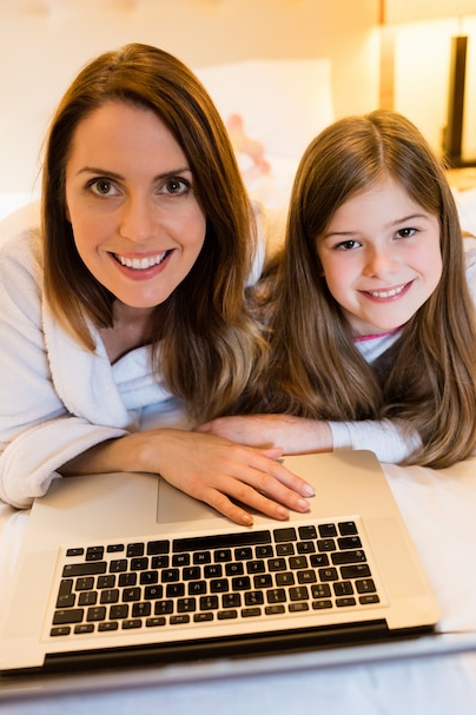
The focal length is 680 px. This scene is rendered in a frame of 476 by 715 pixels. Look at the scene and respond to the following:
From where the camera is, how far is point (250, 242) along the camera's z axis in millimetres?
1030

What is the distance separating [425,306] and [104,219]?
1.72 feet

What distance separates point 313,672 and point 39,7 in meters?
1.83

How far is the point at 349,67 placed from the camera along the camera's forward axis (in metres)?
2.09

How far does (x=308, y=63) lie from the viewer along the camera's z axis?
199cm

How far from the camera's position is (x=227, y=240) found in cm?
98

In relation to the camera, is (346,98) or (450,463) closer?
(450,463)

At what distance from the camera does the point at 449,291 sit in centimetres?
106

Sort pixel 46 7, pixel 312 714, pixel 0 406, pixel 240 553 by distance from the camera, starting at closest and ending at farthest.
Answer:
pixel 312 714 < pixel 240 553 < pixel 0 406 < pixel 46 7

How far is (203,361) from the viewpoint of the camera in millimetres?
1120

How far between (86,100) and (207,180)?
181 mm

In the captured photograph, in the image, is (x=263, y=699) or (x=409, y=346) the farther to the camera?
(x=409, y=346)

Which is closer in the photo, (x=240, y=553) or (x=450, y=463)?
(x=240, y=553)

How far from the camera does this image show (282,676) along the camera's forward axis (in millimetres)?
681

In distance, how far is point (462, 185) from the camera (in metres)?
2.12

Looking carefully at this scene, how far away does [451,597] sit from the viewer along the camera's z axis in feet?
2.41

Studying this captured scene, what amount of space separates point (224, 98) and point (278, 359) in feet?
3.58

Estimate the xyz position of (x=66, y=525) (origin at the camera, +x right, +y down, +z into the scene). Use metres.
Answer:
(-0.21, 0.21, 0.85)

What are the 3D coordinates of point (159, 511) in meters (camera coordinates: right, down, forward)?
(-0.10, 0.20, 0.87)

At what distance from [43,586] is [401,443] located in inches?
21.9

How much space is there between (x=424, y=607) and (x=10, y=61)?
70.3 inches

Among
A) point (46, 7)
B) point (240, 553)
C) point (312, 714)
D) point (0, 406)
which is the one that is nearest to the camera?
point (312, 714)

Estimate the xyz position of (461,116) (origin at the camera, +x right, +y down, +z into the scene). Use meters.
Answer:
(0.72, -0.78, 2.17)
